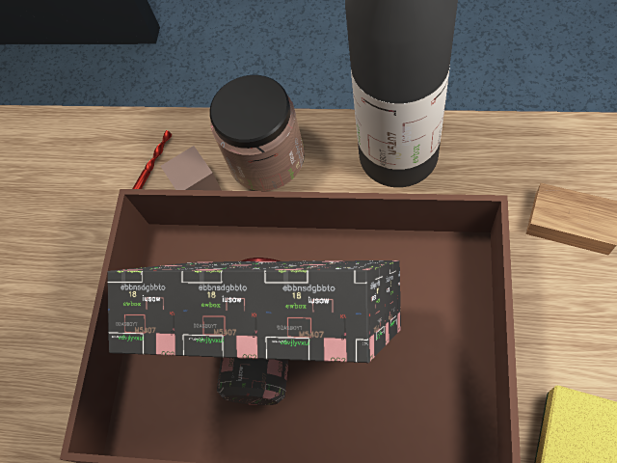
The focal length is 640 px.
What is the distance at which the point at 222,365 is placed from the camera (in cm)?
58.7

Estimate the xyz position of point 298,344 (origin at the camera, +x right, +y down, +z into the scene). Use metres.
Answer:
(-0.007, 0.076, 0.434)

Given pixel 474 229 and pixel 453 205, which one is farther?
pixel 474 229

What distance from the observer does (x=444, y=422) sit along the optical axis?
592 mm

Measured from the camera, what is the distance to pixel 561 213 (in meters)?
0.637

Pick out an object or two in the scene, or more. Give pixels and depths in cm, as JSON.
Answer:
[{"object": "jar", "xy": [257, 132], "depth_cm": 62.6}, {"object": "box", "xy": [256, 310], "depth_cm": 44.3}, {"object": "block", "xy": [576, 219], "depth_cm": 63.2}]

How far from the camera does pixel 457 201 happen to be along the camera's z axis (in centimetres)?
60.4

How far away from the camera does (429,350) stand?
62.0 centimetres

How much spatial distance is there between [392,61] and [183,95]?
3.955 feet

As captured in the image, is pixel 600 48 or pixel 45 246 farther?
pixel 600 48

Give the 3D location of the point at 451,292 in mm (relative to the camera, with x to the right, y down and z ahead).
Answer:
(142, 61, 641)

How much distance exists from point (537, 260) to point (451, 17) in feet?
0.901

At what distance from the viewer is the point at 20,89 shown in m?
1.704

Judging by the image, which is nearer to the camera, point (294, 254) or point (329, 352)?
point (329, 352)

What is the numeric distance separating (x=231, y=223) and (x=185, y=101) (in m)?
1.008

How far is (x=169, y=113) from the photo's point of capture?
777mm

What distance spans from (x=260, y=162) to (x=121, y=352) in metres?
0.258

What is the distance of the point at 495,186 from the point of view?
0.686m
